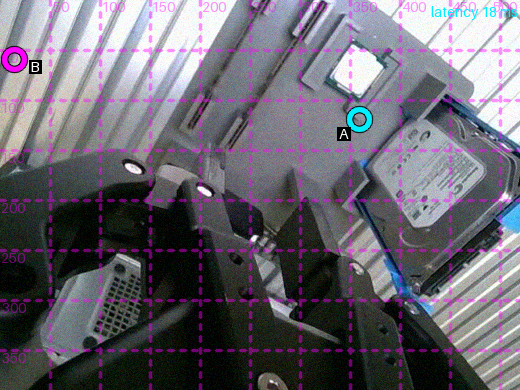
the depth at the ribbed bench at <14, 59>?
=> About 329 millimetres.
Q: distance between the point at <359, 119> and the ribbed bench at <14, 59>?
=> About 290 millimetres, straight-line.
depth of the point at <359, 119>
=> I'd say 349 millimetres.
